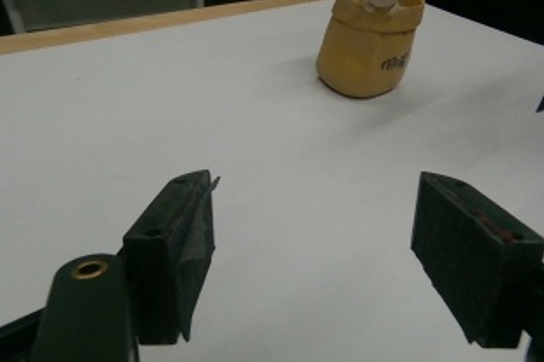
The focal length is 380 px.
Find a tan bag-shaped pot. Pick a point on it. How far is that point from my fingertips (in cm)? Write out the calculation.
Where the fingertips would meet: pixel (309, 207), depth ≈ 11.4 cm
Tan bag-shaped pot: pixel (368, 38), depth ≈ 30.4 cm
Forward = object depth - fingertip depth = 30.4 - 11.4 = 19.0 cm
Right of the fingertips ≈ 6.3 cm
Down from the fingertips ≈ -12.4 cm
Total distance = sqrt(forward^2 + right^2 + down^2) = sqrt(19.0^2 + 6.3^2 + (-12.4)^2) = 23.5 cm
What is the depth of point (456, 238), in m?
0.08
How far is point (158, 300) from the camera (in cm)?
7.2
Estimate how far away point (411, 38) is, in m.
0.32
